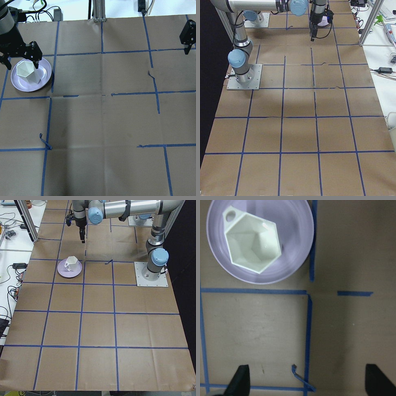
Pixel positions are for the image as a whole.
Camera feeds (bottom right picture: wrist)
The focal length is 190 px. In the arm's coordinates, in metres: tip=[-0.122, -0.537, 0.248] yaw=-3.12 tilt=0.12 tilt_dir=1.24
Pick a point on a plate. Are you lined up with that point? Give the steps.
Plate: pixel (294, 253)
Going straight down, the gripper lands at: (304, 299)
Gap right in the image: about -0.020 m
Gap up in the image: about 0.096 m
Image right, in the arm's axes = (cos(yaw), sin(yaw)) = (cos(-3.12), sin(-3.12)) = (-1.000, -0.022)
Image up, in the arm's axes = (-sin(yaw), cos(yaw)) = (0.022, -1.000)
Move = gap right * image right + gap up * image up = -0.020 * (-1.000, -0.022) + 0.096 * (0.022, -1.000) = (0.022, -0.096) m
Goal = tip + move = (-0.122, -0.537) + (0.022, -0.096) = (-0.100, -0.633) m
Length of the move = sqrt(0.022^2 + (-0.096)^2) = 0.098 m
Lined up (within 0.02 m)? 0.098 >= 0.02, so no
